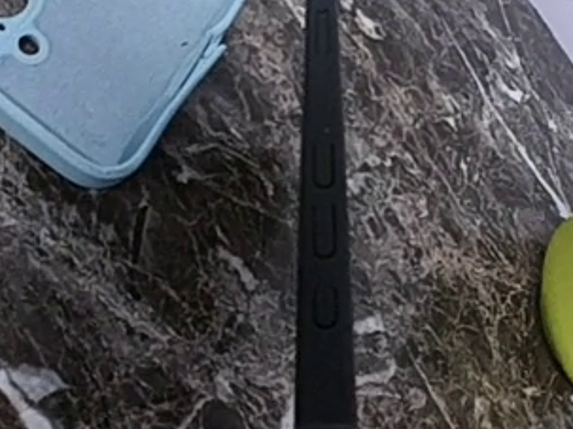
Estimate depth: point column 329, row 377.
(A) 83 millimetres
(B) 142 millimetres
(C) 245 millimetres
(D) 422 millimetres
(A) 83 millimetres
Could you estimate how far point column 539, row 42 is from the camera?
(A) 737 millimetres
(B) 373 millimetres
(B) 373 millimetres
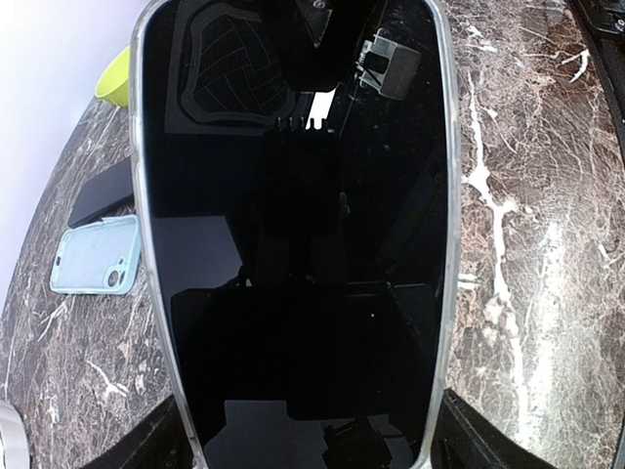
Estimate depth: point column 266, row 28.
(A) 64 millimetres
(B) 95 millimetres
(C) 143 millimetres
(A) 64 millimetres
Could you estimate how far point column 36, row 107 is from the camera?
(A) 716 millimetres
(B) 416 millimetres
(B) 416 millimetres
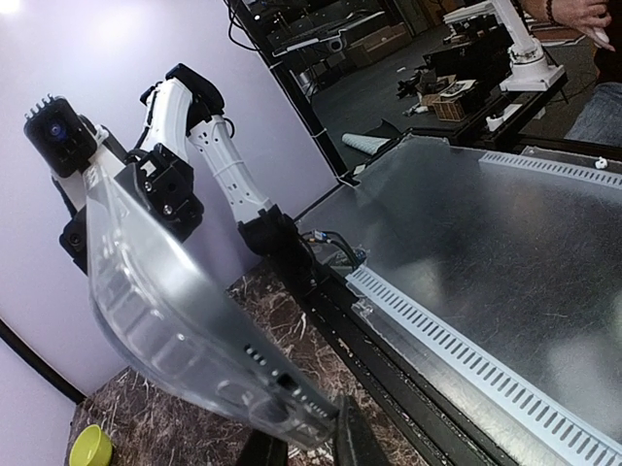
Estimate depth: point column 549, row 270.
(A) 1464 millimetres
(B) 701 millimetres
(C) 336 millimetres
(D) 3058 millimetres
(C) 336 millimetres
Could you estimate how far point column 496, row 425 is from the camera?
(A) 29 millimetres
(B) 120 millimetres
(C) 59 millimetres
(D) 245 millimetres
(D) 245 millimetres
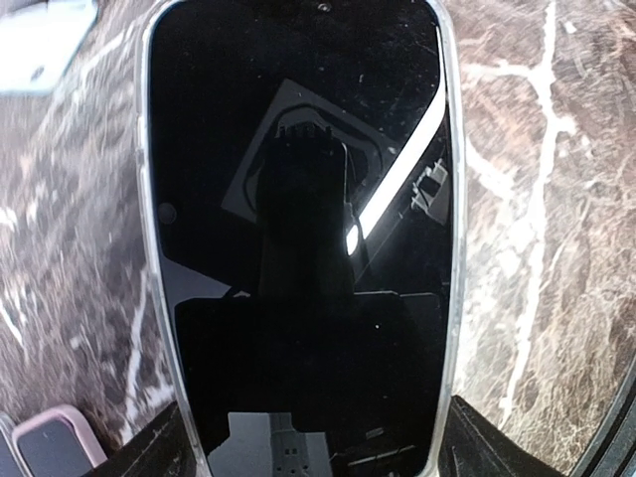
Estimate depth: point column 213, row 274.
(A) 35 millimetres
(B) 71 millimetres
(B) 71 millimetres
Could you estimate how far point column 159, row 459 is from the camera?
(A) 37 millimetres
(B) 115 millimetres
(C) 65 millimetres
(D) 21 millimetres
(C) 65 millimetres
